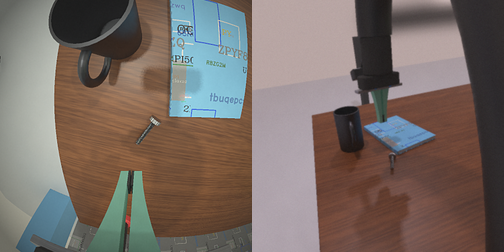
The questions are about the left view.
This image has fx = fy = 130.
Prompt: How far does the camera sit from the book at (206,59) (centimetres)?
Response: 14.3 cm

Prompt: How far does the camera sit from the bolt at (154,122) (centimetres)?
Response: 18.9 cm

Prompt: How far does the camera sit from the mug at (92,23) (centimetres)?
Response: 12.9 cm

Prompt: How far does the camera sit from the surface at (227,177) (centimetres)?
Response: 23.3 cm

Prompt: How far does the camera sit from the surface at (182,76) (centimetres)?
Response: 16.1 cm

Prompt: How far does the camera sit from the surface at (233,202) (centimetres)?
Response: 27.3 cm

